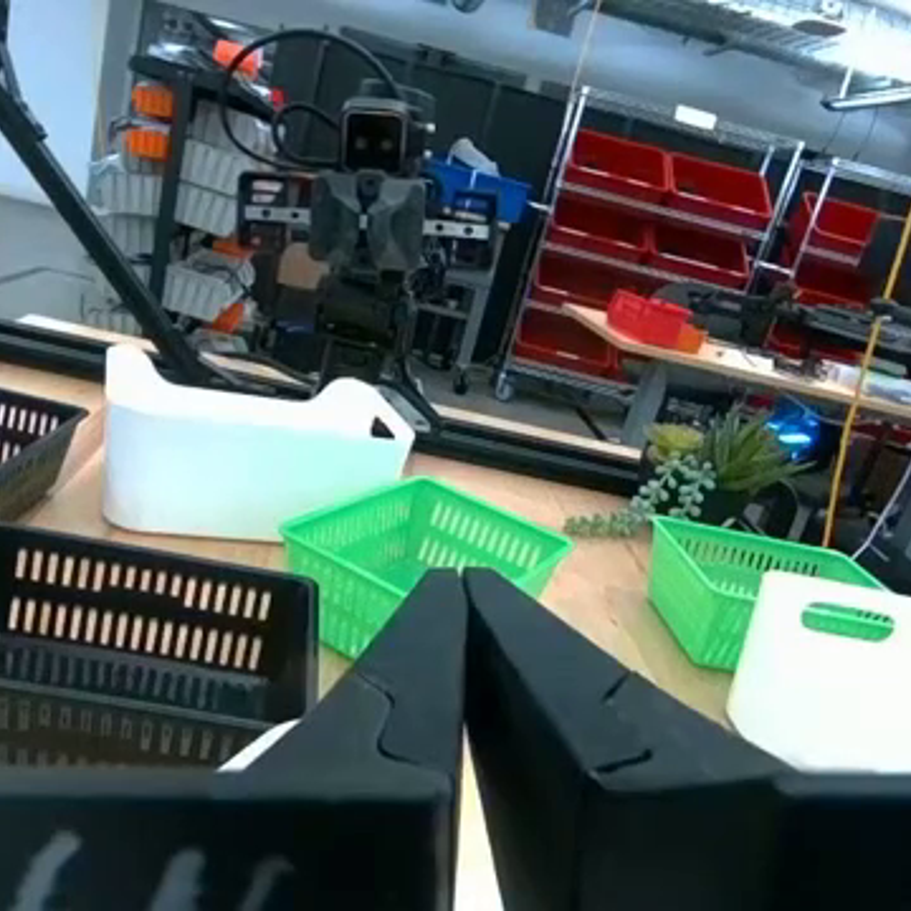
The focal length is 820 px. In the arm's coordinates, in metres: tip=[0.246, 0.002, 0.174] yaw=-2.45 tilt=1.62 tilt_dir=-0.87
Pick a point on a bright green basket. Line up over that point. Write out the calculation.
Bright green basket: pixel (444, 530)
Spot straight below the gripper: below the image
Error right in the image ~ 0.061 m
Error up in the image ~ 0.386 m
Image right, in the arm's axes = (cos(yaw), sin(yaw)) = (cos(-2.45), sin(-2.45)) = (-0.770, -0.638)
Image up, in the arm's axes = (-sin(yaw), cos(yaw)) = (0.638, -0.770)
Move = error right * image right + error up * image up = 0.061 * (-0.770, -0.638) + 0.386 * (0.638, -0.770) = (0.199, -0.336) m
Target = tip + move = (0.246, 0.002) + (0.199, -0.336) = (0.445, -0.334) m
Distance to move = sqrt(0.199**2 + (-0.336)**2) = 0.391 m
Already lined up (within 0.02 m)? 0.391 >= 0.02, so no
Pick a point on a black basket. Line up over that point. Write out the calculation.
Black basket: pixel (74, 649)
Spot straight below the gripper: below the image
Error right in the image ~ -0.115 m
Error up in the image ~ 0.229 m
Image right, in the arm's axes = (cos(yaw), sin(yaw)) = (cos(-2.45), sin(-2.45)) = (-0.770, -0.638)
Image up, in the arm's axes = (-sin(yaw), cos(yaw)) = (0.638, -0.770)
Move = error right * image right + error up * image up = -0.115 * (-0.770, -0.638) + 0.229 * (0.638, -0.770) = (0.235, -0.103) m
Target = tip + move = (0.246, 0.002) + (0.235, -0.103) = (0.481, -0.101) m
Distance to move = sqrt(0.235**2 + (-0.103)**2) = 0.257 m
Already lined up (within 0.02 m)? 0.257 >= 0.02, so no
